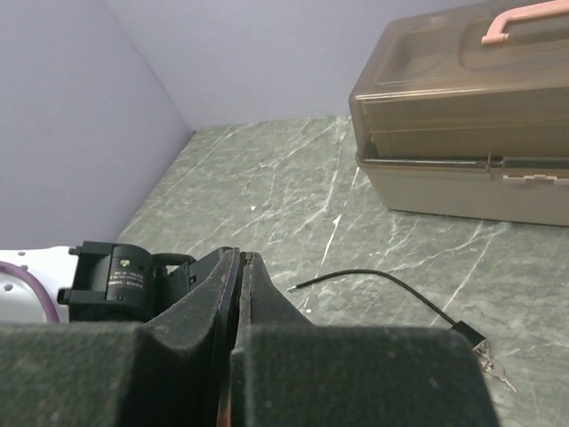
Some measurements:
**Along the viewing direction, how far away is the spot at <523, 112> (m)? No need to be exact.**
0.41 m

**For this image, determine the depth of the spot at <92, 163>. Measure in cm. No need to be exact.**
82 cm

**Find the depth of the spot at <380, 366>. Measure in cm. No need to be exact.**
3 cm

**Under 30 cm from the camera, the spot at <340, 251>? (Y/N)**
N

